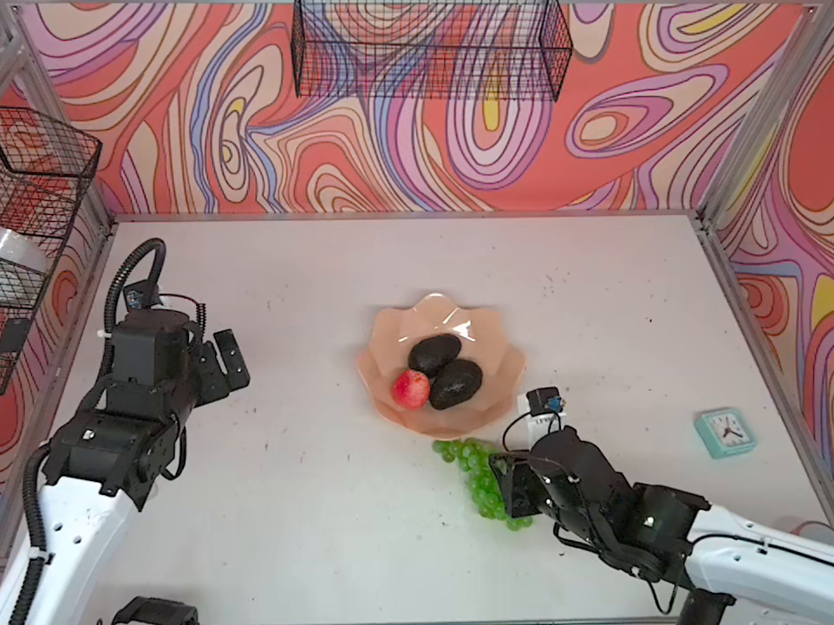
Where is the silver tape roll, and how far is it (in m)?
(9, 242), 0.752 m
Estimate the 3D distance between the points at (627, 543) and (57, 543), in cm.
49.0
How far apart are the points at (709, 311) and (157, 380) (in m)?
0.96
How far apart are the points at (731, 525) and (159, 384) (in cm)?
51.8
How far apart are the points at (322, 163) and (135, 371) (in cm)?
71.3
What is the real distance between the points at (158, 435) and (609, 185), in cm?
100.6
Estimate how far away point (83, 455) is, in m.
0.50
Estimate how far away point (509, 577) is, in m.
0.82
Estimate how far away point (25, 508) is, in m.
0.46
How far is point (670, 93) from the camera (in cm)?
108.6
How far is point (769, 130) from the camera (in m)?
1.10
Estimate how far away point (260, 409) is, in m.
0.97
